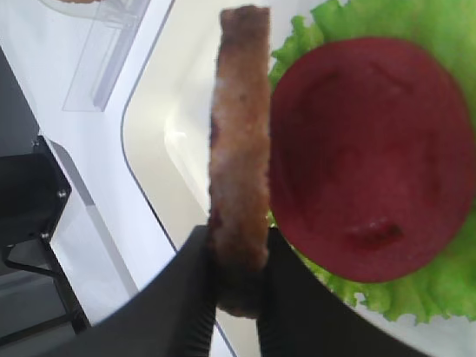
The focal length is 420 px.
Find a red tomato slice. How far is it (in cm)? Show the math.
Position in the image: (373, 155)
Edge pixels: (373, 37), (373, 281)
Apparent span = 281 - 37 = 244 px
Physical span: about 8.2 cm
Distance = focal length * physical span / apparent span = 420 * 8.2 / 244 = 14.1 cm
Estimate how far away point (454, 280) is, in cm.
13.2
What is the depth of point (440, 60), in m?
0.131
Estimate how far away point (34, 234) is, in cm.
45.8
